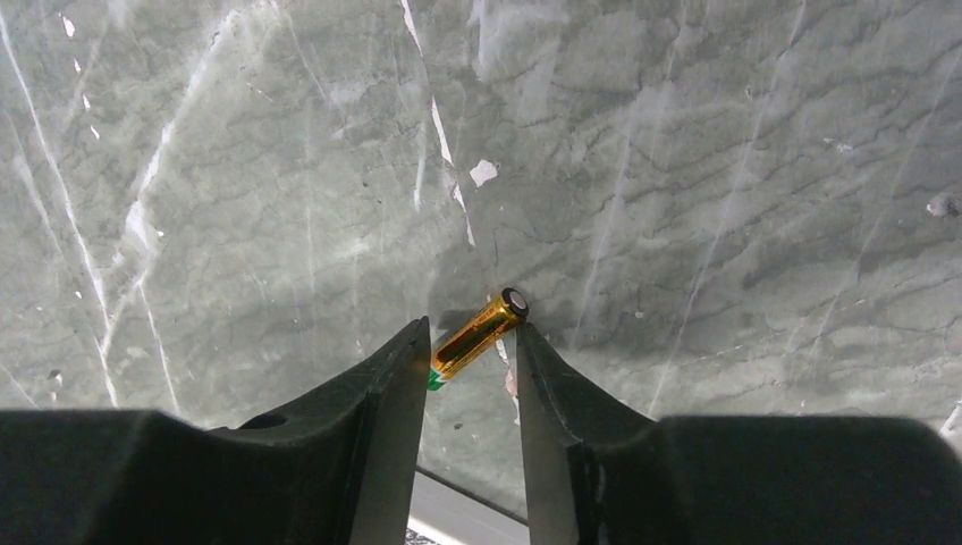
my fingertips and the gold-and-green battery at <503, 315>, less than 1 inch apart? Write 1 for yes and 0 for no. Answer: 1
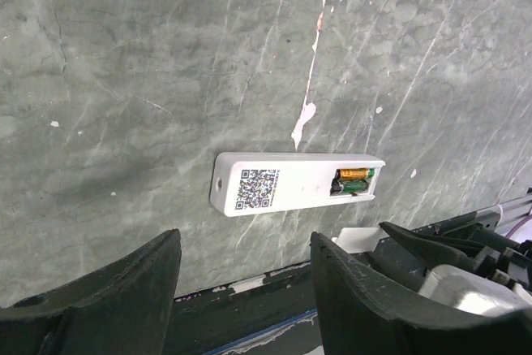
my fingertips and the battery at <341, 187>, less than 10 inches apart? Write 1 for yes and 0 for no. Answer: 1
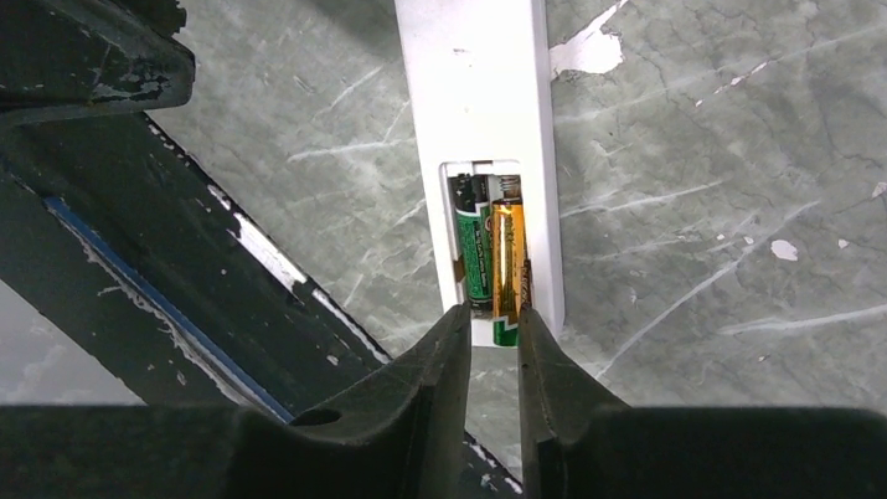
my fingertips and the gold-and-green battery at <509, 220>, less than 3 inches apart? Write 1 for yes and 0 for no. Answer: 1
